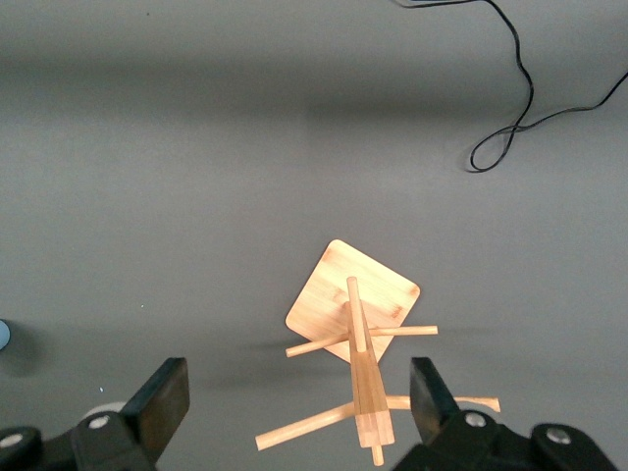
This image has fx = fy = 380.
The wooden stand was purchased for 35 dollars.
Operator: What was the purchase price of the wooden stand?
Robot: The wooden stand was purchased for 35 dollars.
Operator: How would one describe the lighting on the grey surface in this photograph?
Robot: Dim and uneven, with soft shadows
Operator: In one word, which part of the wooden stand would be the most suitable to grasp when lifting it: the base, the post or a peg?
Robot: Post
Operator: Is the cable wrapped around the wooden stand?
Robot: No, the cable lies apart from the wooden stand.
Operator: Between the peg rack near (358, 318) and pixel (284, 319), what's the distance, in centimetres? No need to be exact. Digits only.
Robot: 27
